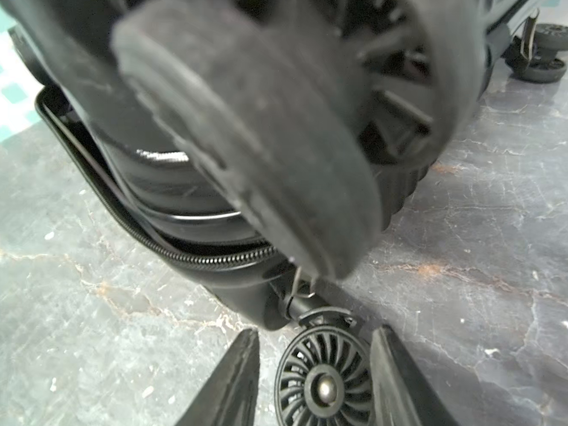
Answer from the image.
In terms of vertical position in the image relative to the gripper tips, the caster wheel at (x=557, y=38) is further up.
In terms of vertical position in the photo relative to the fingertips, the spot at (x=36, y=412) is further down.
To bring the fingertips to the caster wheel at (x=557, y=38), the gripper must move 0.26 metres right, 0.09 metres up and 0.29 metres forward.
